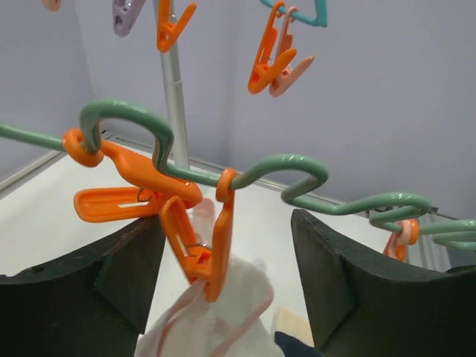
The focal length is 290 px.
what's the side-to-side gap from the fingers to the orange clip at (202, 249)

left: 1.0 cm

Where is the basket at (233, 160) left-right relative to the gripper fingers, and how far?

not in the image

